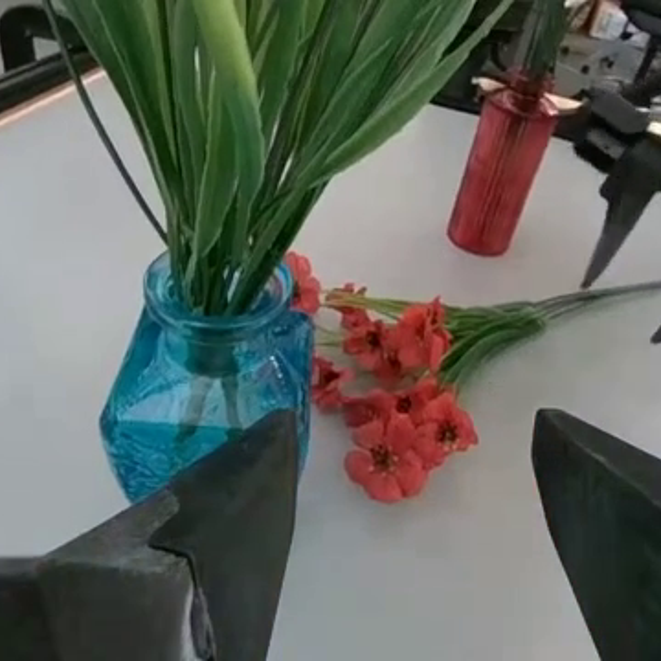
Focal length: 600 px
Tool tip moves 28 inches along its heading. Still short of the red vase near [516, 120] afterwards? Return a boolean.
false
Would the gripper have to move left or right to meet the red vase? Reply in plain English.
Easy: right.
